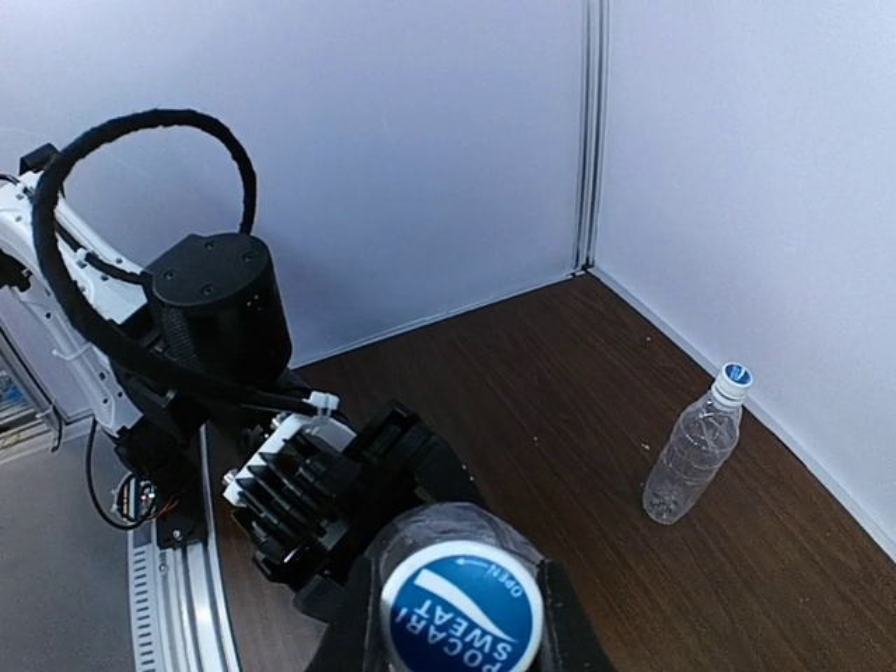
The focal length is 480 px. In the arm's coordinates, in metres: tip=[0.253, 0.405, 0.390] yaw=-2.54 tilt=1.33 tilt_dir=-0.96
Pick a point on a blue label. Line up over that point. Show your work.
Blue label: pixel (462, 612)
Where the gripper would land: (462, 587)
Gap right in the picture ~ 0.000 m
Gap up in the picture ~ -0.014 m
Picture right, in the arm's axes = (cos(yaw), sin(yaw)) = (cos(-2.54), sin(-2.54)) = (-0.824, -0.566)
Picture up, in the arm's axes = (-sin(yaw), cos(yaw)) = (0.566, -0.824)
Move = gap right * picture right + gap up * picture up = 0.000 * (-0.824, -0.566) + (-0.014) * (0.566, -0.824) = (-0.008, 0.012) m
New position = tip + move = (0.253, 0.405) + (-0.008, 0.012) = (0.245, 0.417) m
Distance to move = sqrt((-0.008)**2 + 0.012**2) = 0.014 m
Lined up to begin with (within 0.02 m)? 0.014 < 0.02, so yes
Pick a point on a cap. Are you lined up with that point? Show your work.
Cap: pixel (732, 384)
Where the gripper would land: (462, 587)
Gap right in the picture ~ 0.214 m
Gap up in the picture ~ 0.206 m
Picture right, in the arm's axes = (cos(yaw), sin(yaw)) = (cos(-2.54), sin(-2.54)) = (-0.824, -0.566)
Picture up, in the arm's axes = (-sin(yaw), cos(yaw)) = (0.566, -0.824)
Move = gap right * picture right + gap up * picture up = 0.214 * (-0.824, -0.566) + 0.206 * (0.566, -0.824) = (-0.060, -0.291) m
New position = tip + move = (0.253, 0.405) + (-0.060, -0.291) = (0.193, 0.114) m
Distance to move = sqrt((-0.060)**2 + (-0.291)**2) = 0.297 m
Lined up (within 0.02 m)? 0.297 >= 0.02, so no
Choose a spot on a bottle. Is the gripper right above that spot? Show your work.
Bottle: pixel (702, 444)
Where the gripper would land: (462, 587)
Gap right in the picture ~ 0.202 m
Gap up in the picture ~ 0.196 m
Picture right, in the arm's axes = (cos(yaw), sin(yaw)) = (cos(-2.54), sin(-2.54)) = (-0.824, -0.566)
Picture up, in the arm's axes = (-sin(yaw), cos(yaw)) = (0.566, -0.824)
Move = gap right * picture right + gap up * picture up = 0.202 * (-0.824, -0.566) + 0.196 * (0.566, -0.824) = (-0.056, -0.276) m
New position = tip + move = (0.253, 0.405) + (-0.056, -0.276) = (0.197, 0.129) m
Distance to move = sqrt((-0.056)**2 + (-0.276)**2) = 0.282 m
Lined up (within 0.02 m)? 0.282 >= 0.02, so no
